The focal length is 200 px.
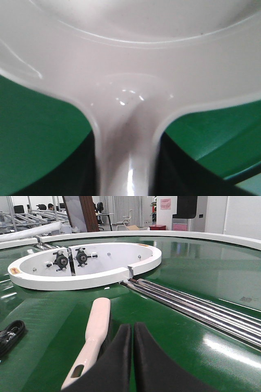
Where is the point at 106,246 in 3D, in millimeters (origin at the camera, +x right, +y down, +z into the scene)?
(-140, -232, 1163)

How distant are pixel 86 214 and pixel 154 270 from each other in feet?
4.782

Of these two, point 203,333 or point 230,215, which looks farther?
point 230,215

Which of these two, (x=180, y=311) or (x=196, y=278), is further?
(x=196, y=278)

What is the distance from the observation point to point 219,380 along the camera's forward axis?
302mm

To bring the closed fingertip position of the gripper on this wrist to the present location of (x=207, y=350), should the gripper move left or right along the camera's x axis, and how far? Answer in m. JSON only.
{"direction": "right", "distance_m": 0.135}

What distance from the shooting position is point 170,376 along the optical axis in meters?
0.066

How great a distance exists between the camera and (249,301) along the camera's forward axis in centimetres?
53.3

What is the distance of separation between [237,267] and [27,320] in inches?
29.00

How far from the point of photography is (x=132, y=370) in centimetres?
11.1

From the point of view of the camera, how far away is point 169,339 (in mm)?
397

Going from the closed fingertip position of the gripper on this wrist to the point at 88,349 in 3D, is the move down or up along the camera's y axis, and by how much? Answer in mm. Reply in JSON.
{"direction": "down", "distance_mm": 54}

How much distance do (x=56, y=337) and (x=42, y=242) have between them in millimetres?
1247

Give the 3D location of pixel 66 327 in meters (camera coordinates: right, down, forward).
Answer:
(-0.145, 0.090, 0.453)

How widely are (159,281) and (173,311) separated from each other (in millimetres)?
225

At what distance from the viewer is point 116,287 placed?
2.138 feet

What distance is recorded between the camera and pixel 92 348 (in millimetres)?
277

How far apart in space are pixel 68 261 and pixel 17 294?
0.486 m

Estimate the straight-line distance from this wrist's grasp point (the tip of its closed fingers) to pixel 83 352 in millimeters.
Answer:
170

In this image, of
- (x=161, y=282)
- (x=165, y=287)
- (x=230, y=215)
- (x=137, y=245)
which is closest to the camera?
(x=165, y=287)

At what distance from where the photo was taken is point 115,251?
1159 millimetres

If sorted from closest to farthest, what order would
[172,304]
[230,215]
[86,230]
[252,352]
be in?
[252,352]
[172,304]
[86,230]
[230,215]

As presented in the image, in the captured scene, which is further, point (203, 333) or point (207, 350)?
point (203, 333)

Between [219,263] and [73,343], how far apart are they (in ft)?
2.258

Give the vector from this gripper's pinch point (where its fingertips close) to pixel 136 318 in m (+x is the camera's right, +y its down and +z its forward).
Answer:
(0.012, 0.043, 0.352)

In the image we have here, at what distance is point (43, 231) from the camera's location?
1862 millimetres

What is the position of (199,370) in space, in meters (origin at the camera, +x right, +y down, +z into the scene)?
(0.107, 0.131, 0.322)
